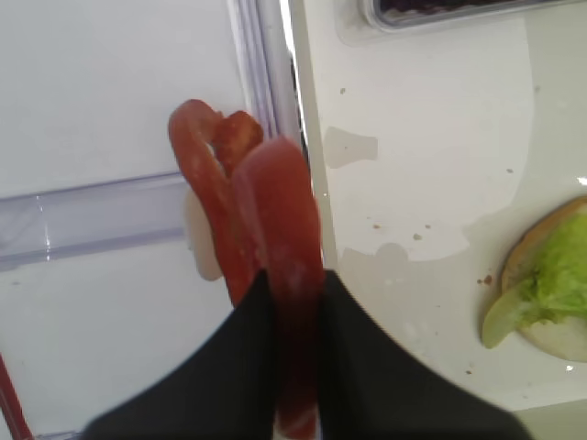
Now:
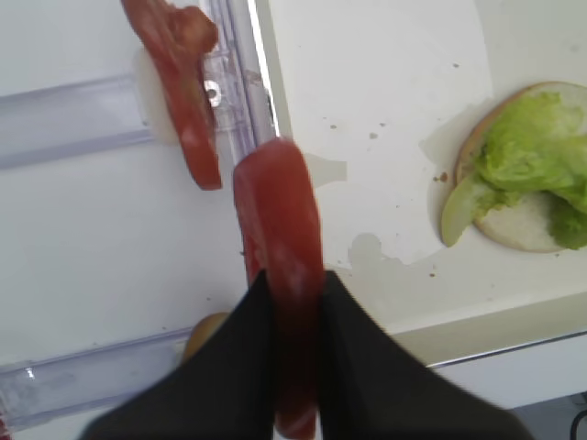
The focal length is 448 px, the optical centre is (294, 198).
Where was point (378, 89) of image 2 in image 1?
[425, 192]
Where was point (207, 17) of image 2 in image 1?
[253, 120]
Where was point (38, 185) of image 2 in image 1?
[82, 274]
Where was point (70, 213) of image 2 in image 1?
[111, 300]
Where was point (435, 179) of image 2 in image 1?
[478, 281]
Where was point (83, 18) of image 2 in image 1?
[130, 118]
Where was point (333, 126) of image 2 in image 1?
[376, 226]
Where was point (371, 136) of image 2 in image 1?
[415, 237]
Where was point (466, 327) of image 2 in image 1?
hidden
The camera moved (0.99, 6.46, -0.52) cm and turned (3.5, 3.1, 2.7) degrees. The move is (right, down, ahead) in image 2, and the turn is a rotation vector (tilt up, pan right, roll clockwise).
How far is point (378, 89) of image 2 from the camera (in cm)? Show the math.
Same point in image 1: (425, 192)
Lens distortion: small
With the camera's turn undone = (425, 192) rotated by (-3.5, -3.1, -2.7) degrees = (399, 214)
Disparity in y = 214 - 89 = 125 px
Pixels from centre = 214 - 198 = 16 px
Depth = (focal length * move down - pixels from centre * move ahead) / disparity = (448 * 6.46 - 16 * (-0.52)) / 125 = (2894.08 - (-8.32)) / 125 = 2902.4 / 125 = 23.2 cm
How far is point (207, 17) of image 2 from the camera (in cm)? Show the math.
Same point in image 1: (253, 120)
Lens distortion: small
With the camera's turn undone = (253, 120) rotated by (-3.5, -3.1, -2.7) degrees = (226, 150)
Disparity in y = 150 - 17 = 133 px
Pixels from centre = 150 - 198 = -48 px
Depth = (focal length * move down - pixels from centre * move ahead) / disparity = (448 * 6.46 - (-48) * (-0.52)) / 133 = (2894.08 - 24.96) / 133 = 2869.12 / 133 = 21.6 cm
